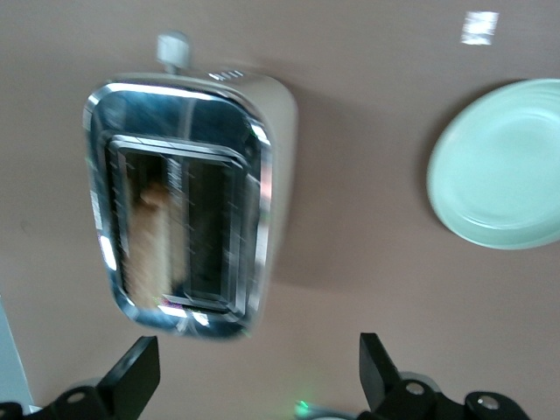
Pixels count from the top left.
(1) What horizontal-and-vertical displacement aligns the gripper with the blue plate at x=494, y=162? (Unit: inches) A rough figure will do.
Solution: It needs 10 inches to the right and 4 inches up.
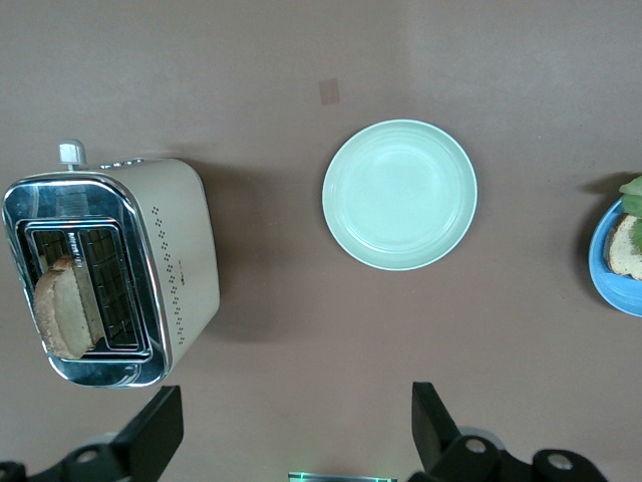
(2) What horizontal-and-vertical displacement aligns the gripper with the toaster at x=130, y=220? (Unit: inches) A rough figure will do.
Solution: It needs 7 inches to the left and 3 inches up.
